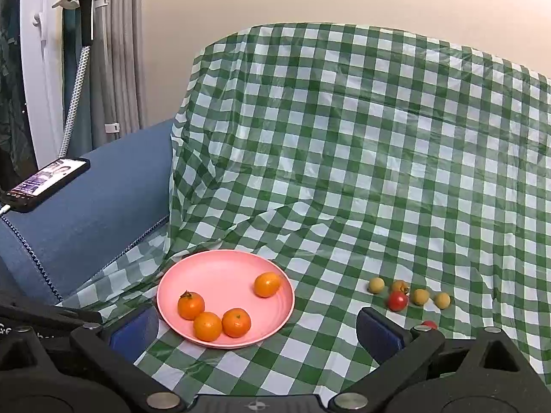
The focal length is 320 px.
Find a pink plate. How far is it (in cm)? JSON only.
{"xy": [222, 276], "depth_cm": 50.6}
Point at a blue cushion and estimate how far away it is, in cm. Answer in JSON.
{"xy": [44, 253], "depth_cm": 34.4}
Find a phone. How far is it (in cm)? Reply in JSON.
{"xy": [51, 178], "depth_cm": 40.7}
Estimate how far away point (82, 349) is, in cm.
7.3
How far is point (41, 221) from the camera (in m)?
0.36
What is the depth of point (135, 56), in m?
0.97
